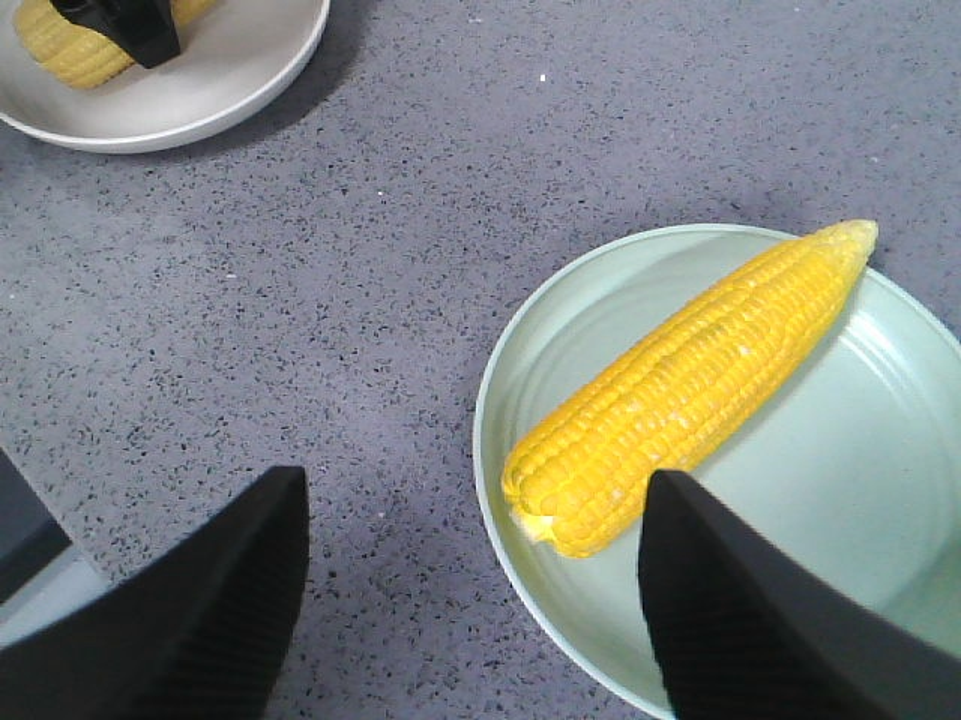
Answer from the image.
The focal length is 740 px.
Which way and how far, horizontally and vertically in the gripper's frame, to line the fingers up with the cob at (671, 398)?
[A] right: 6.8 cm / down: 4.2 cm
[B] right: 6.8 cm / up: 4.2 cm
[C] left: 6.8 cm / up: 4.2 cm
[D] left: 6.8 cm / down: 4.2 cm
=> [A]
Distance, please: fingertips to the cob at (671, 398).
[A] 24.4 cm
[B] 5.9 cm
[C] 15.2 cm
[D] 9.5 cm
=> [C]
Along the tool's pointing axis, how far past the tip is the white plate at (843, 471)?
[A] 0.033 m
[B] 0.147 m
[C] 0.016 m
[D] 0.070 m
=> [B]
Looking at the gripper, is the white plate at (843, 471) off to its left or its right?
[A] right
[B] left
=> [A]
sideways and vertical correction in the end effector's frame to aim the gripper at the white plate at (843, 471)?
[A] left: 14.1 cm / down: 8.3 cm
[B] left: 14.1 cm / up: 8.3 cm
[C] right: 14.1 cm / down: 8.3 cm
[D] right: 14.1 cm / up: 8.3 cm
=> [C]
